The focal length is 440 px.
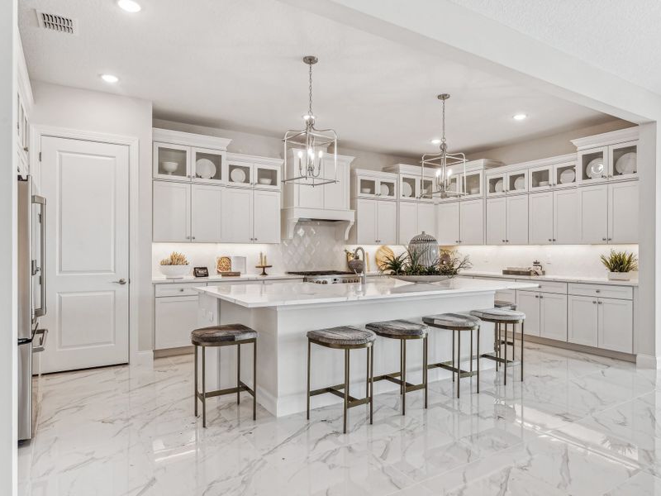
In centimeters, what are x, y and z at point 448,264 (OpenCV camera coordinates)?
(128, 17, 477)

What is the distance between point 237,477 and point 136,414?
1.32 meters

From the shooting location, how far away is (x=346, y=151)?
7.07 meters

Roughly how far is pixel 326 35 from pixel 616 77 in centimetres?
276

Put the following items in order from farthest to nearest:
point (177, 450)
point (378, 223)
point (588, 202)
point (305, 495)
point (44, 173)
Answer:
point (378, 223), point (588, 202), point (44, 173), point (177, 450), point (305, 495)

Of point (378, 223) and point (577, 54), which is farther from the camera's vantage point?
point (378, 223)

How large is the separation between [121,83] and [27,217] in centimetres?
216

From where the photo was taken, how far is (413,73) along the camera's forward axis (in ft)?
13.0

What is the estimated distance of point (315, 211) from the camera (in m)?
6.25

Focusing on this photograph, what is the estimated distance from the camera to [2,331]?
1.51 metres

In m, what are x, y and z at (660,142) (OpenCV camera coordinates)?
(3.42, -1.09, 4.50)

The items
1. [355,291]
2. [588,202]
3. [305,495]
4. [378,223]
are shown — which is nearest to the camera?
[305,495]

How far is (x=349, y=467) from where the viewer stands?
246 centimetres

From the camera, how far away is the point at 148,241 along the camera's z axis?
4741mm

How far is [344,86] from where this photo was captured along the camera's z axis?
14.2 feet

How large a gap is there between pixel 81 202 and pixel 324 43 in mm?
2837

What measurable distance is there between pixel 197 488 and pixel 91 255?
3016 mm

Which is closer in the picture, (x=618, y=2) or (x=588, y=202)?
(x=618, y=2)

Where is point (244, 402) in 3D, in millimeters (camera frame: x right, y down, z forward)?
(-682, 1221, 3525)

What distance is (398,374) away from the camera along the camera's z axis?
3798mm

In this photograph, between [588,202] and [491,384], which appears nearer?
[491,384]

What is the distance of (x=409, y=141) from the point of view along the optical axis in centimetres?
658

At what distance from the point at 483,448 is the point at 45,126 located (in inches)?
182
